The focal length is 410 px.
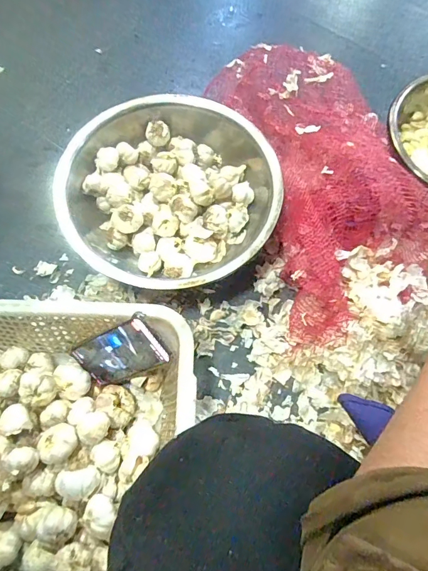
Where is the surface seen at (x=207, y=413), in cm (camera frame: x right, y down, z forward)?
(-1.0, 19.5, 62.8)

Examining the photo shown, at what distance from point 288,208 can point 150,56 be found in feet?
1.585

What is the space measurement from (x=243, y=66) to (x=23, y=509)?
0.809 metres

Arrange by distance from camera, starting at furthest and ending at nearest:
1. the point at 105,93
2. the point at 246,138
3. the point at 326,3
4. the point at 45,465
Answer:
the point at 326,3, the point at 105,93, the point at 246,138, the point at 45,465

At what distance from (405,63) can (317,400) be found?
2.565ft

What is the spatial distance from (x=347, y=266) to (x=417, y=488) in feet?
1.600

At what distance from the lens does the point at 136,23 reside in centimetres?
90.2

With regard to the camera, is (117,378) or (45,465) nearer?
(45,465)

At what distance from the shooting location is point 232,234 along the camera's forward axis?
2.345 ft

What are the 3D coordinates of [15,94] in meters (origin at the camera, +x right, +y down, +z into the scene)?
(-0.401, -0.385, 0.829)

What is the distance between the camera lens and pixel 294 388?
64.2 cm

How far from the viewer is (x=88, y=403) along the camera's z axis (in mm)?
591

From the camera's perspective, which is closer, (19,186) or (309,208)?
(309,208)

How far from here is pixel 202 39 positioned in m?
0.900

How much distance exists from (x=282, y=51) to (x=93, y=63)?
0.395m

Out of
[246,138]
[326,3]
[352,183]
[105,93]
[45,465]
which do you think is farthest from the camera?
[326,3]

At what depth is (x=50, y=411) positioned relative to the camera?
58.8 cm

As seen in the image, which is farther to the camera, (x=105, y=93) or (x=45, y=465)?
(x=105, y=93)

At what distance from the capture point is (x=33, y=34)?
86.7cm

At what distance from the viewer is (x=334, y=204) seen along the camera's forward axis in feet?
2.036

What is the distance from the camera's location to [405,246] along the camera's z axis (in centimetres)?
69.9

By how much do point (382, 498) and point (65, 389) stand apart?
50.9 cm

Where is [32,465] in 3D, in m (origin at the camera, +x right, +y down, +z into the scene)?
(-0.236, 0.233, 0.533)
